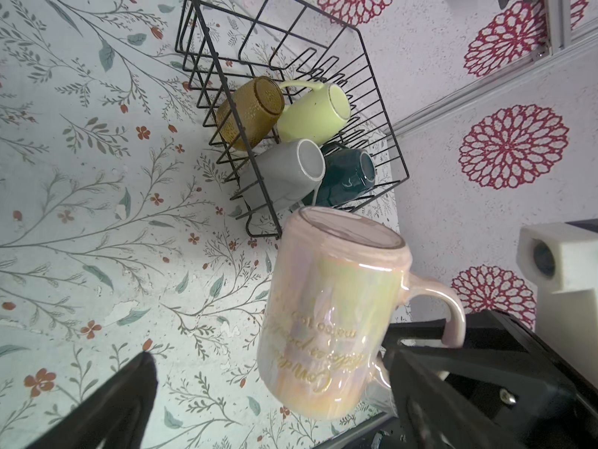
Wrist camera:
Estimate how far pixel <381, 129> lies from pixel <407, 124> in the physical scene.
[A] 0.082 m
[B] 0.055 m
A
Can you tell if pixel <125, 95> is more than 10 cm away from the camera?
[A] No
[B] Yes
B
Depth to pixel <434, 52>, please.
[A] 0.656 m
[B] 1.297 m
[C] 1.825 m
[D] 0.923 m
A
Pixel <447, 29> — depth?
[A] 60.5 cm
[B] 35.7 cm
A
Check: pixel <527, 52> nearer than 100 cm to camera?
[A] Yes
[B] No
A
